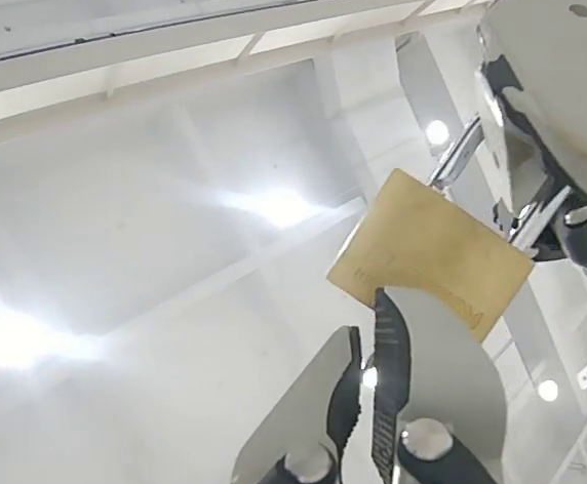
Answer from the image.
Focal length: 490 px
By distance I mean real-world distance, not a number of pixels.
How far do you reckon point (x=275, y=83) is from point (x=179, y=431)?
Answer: ~2.84 meters
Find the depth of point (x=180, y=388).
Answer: ~3.39 meters
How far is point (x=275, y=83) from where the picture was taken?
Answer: ~4.27 meters
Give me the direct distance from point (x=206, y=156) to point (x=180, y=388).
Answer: ~1.73 meters
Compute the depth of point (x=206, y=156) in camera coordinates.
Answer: ~3.88 meters
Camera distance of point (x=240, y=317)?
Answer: ~3.70 meters
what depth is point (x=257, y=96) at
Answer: ~4.17 meters
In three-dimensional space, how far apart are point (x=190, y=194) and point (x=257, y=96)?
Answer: ~1.02 meters
